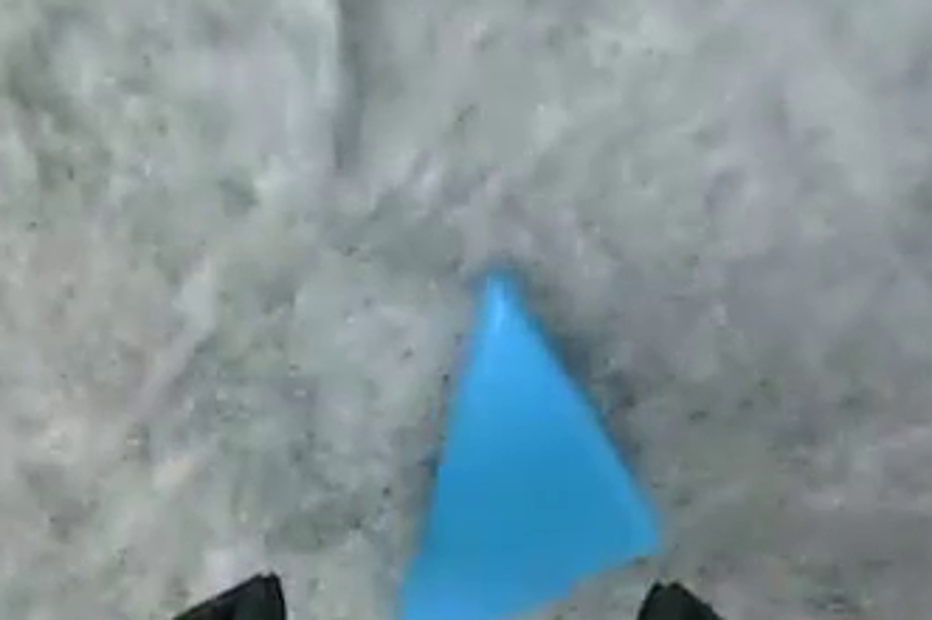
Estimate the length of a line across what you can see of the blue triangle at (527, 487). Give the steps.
Physical size ~ 2.4 cm
Endpoints: (440, 465), (653, 519)
Size in pixels = sqrt((653 - 440)**2 + (519 - 465)**2) = 220 px
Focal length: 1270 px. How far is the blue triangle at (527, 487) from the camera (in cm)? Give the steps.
Distance = focal length * physical size / size in pixels = 1270 * 2.4 / 220 = 13.9 cm
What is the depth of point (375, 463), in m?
0.14
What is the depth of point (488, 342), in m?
0.13
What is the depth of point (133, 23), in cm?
11.9
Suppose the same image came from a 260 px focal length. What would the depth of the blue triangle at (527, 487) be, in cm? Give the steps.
Distance = focal length * physical size / size in pixels = 260 * 2.4 / 220 = 2.8 cm
